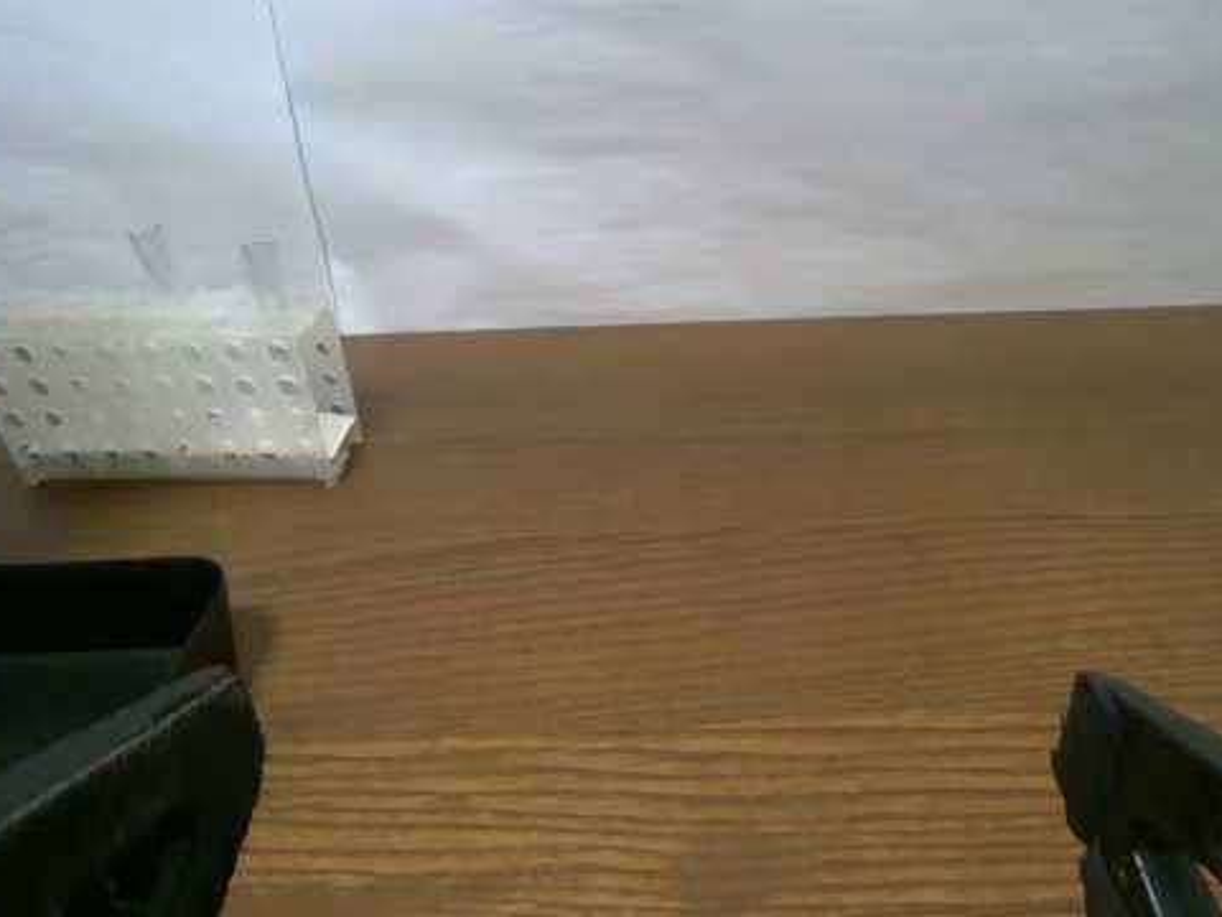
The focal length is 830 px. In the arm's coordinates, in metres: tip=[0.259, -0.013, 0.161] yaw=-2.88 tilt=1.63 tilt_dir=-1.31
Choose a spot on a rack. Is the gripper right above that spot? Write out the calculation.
Rack: pixel (164, 390)
Spot straight below the gripper: below the image
Offset right in the image ≈ -0.280 m
Offset up in the image ≈ 0.303 m
Image right, in the arm's axes = (cos(yaw), sin(yaw)) = (cos(-2.88), sin(-2.88)) = (-0.966, -0.259)
Image up, in the arm's axes = (-sin(yaw), cos(yaw)) = (0.259, -0.966)
Move = offset right * image right + offset up * image up = -0.280 * (-0.966, -0.259) + 0.303 * (0.259, -0.966) = (0.349, -0.220) m
Goal = tip + move = (0.259, -0.013) + (0.349, -0.220) = (0.608, -0.233) m
Distance to move = sqrt(0.349^2 + (-0.220)^2) = 0.413 m
Lined up (within 0.02 m)? 0.413 >= 0.02, so no
